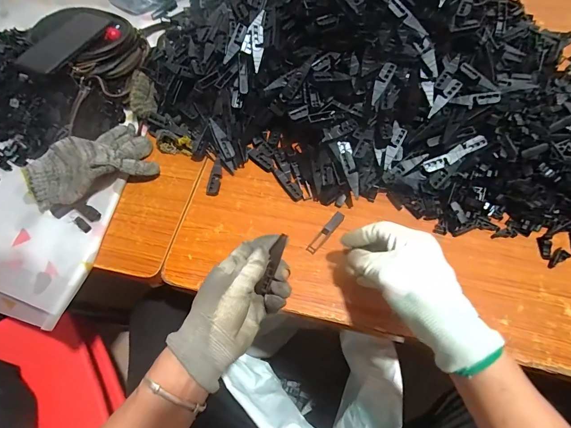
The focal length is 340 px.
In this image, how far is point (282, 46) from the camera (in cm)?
48.2

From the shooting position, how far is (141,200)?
49.5cm

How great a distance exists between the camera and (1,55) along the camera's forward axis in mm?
620

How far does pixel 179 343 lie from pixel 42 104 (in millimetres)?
516

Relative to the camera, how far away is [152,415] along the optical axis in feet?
0.941

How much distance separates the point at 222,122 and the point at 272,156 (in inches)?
3.79

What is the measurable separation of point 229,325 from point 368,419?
318 millimetres

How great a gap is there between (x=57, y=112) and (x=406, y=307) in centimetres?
60.0

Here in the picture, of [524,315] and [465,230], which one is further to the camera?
[465,230]

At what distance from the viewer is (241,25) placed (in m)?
0.501

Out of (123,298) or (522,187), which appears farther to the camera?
(123,298)

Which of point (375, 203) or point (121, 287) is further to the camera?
point (121, 287)

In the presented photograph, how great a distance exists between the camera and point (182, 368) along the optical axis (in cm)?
30.3

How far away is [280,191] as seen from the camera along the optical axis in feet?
1.638

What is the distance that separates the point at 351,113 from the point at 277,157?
0.123m

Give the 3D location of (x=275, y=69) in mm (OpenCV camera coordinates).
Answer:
(-16, -216, 503)

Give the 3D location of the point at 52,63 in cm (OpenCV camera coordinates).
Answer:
(-36.4, -23.5, 51.7)

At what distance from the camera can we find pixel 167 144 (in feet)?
1.733

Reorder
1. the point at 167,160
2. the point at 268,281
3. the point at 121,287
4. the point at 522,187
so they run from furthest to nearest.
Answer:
the point at 121,287, the point at 167,160, the point at 522,187, the point at 268,281

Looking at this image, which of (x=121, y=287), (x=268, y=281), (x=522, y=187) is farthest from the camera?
(x=121, y=287)

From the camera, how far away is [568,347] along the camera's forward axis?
1.272ft

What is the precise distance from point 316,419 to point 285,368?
0.130 meters

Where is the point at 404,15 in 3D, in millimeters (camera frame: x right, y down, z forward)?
(153, -255, 442)
